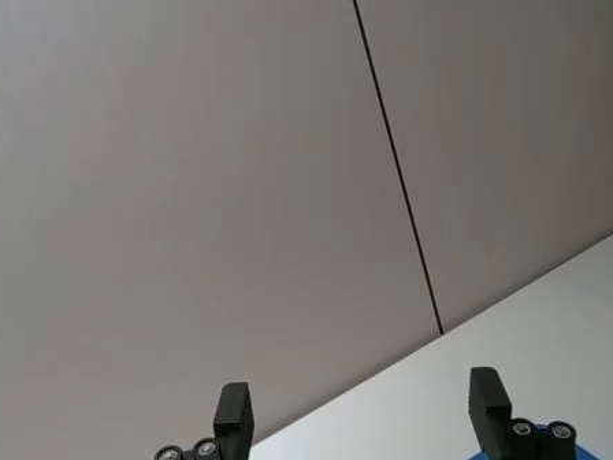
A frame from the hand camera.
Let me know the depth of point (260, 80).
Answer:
0.467 metres
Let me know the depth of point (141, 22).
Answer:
0.422 metres
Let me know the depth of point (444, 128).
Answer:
0.552 metres
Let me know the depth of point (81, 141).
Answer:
0.420 metres
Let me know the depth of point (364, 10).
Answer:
0.495 metres
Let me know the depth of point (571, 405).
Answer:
0.449 metres
